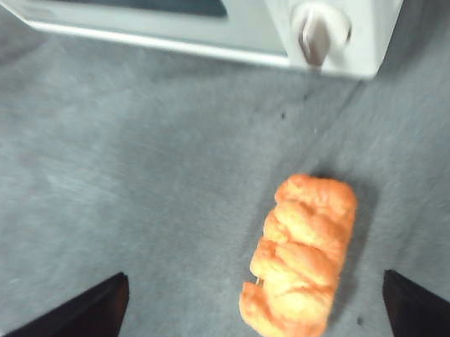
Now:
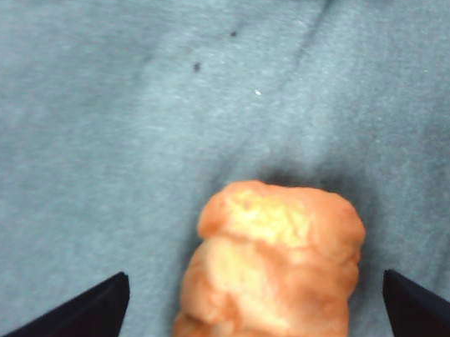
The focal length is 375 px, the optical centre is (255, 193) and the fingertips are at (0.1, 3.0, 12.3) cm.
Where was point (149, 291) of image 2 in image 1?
[246, 233]
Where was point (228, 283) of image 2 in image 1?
[286, 219]
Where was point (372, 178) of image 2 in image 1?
[376, 181]
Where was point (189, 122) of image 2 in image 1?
[275, 144]
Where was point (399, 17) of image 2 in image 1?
[402, 92]
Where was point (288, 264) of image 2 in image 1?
[315, 213]
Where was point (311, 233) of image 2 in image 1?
[328, 200]
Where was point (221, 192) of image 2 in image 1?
[287, 179]
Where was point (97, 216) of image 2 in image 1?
[223, 192]
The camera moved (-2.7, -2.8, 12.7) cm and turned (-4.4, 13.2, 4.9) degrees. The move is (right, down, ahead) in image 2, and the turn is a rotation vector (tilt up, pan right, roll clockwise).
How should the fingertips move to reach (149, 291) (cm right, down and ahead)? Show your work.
Match in image 1: (246, 233)
Lens distortion: small
With the camera's turn undone = (246, 233) rotated by (4.4, -13.2, -4.9) degrees = (160, 209)
Parallax in y = 209 - 291 = -82 px
Pixels from centre = 209 - 193 = 16 px
Depth = (focal length * move down - pixels from centre * move ahead) / parallax = (375 * (-2.8) - 16 * 12.7) / (-82) = (-1050 - 203.2) / (-82) = -1253.2 / (-82) = 15.3 cm
Right of the camera = (x - centre x) * depth / focal length = (149 - 255) * 15.3 / 375 = -4.3 cm
Down from the camera = (y - centre y) * depth / focal length = (291 - 193) * 15.3 / 375 = 4.0 cm
Offset = (right, down, depth) - fingertips = (-4.3, 4.0, 15.3) - (0.1, 3.0, 12.3) = (-4.4, 1.0, 3.0) cm
If I closed now, would that point be between the fingertips? no
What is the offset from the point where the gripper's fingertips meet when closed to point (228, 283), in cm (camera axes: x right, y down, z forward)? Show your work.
Match in image 1: (286, 219)
Lens distortion: small
With the camera's turn undone = (286, 219) rotated by (4.4, -13.2, -4.9) degrees = (200, 191)
Parallax in y = 191 - 283 = -92 px
Pixels from centre = 191 - 193 = -2 px
Depth = (focal length * move down - pixels from centre * move ahead) / parallax = (375 * (-2.8) - (-2) * 12.7) / (-92) = (-1050 - (-25.4)) / (-92) = -1024.6 / (-92) = 11.1 cm
Right of the camera = (x - centre x) * depth / focal length = (228 - 255) * 11.1 / 375 = -0.8 cm
Down from the camera = (y - centre y) * depth / focal length = (283 - 193) * 11.1 / 375 = 2.7 cm
Offset = (right, down, depth) - fingertips = (-0.8, 2.7, 11.1) - (0.1, 3.0, 12.3) = (-0.9, -0.3, -1.2) cm
If I closed now, would that point be between the fingertips? yes
